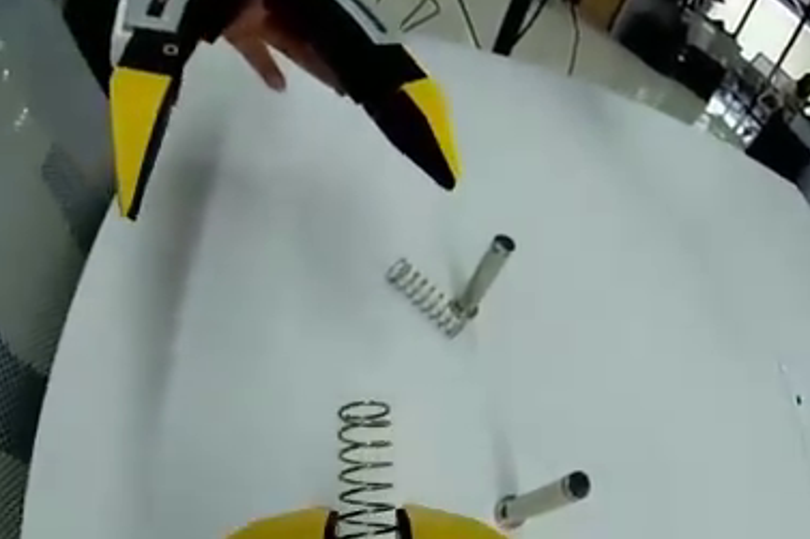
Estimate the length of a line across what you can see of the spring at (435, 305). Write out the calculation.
Physical size ≈ 5.3 cm
Endpoints: (392, 264), (461, 329)
Size in the image = √((461 − 392)² + (329 − 264)²) = 95 px
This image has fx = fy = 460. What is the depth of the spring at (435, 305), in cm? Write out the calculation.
Distance from the camera = focal length × physical size ÷ size in the image = 460 × 5.3 ÷ 95 = 25.7 cm
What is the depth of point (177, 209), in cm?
26.5
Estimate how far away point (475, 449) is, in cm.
20.9
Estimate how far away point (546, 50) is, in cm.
283.8
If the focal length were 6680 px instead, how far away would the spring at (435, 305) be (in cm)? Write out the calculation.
Distance from the camera = focal length × physical size ÷ size in the image = 6680 × 5.3 ÷ 95 = 372.7 cm
